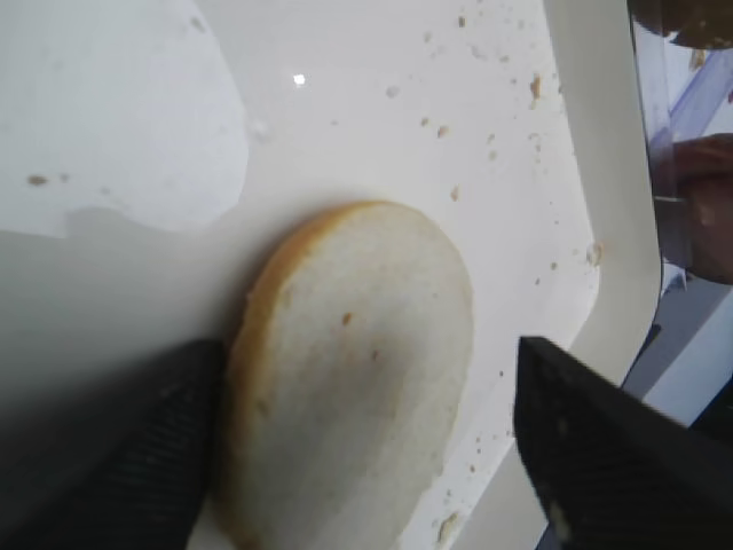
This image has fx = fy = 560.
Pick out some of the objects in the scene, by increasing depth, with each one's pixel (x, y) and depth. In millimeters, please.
- white plastic tray: [154, 158], 106 mm
- brown round pastry: [702, 166], 229 mm
- clear plastic container: [684, 52], 285 mm

